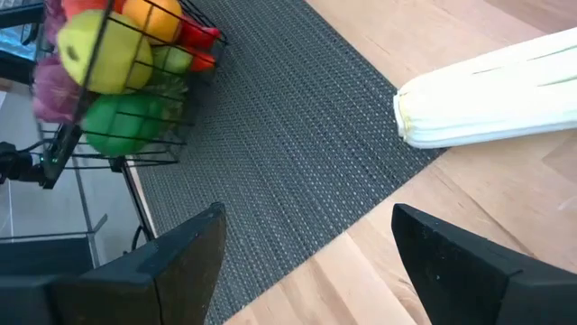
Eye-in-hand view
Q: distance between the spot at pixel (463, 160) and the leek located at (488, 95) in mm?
55

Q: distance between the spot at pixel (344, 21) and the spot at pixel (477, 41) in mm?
123

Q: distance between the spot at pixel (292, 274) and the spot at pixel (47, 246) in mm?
2471

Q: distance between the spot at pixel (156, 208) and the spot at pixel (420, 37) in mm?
397

